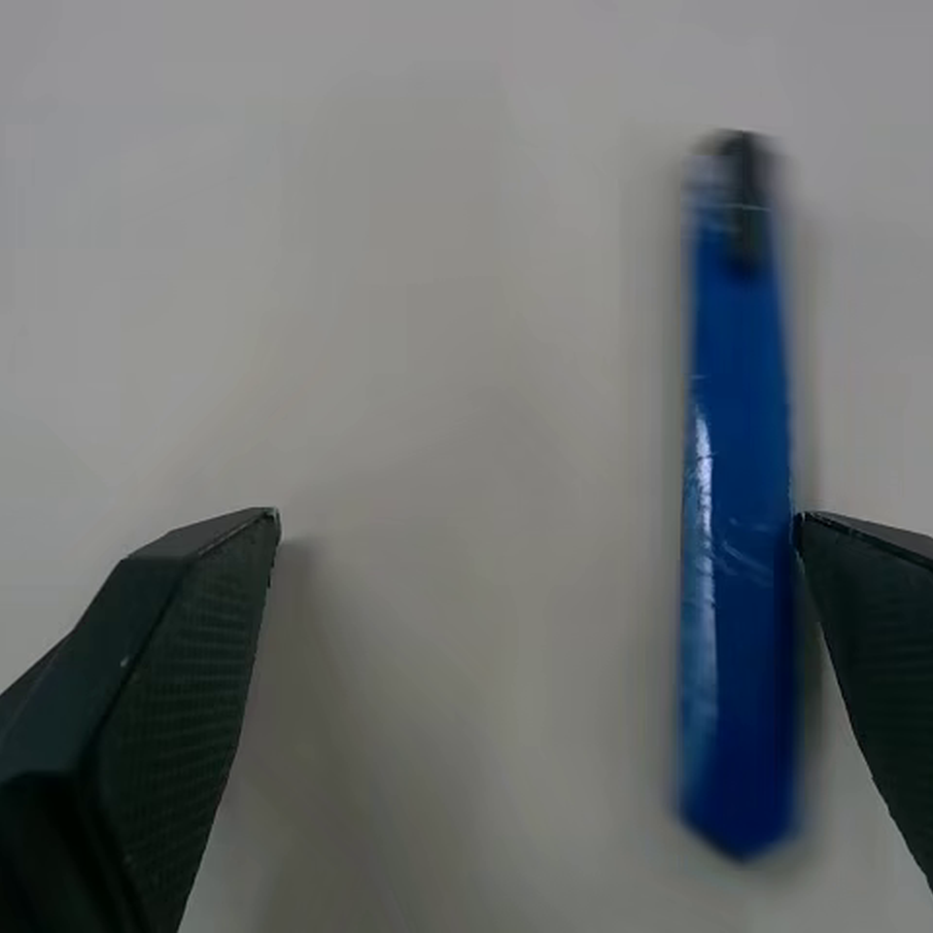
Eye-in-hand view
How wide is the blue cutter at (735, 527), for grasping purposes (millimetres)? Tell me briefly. The blue cutter at (735, 527): about 14 millimetres.
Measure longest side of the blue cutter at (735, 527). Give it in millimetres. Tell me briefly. About 100 millimetres.
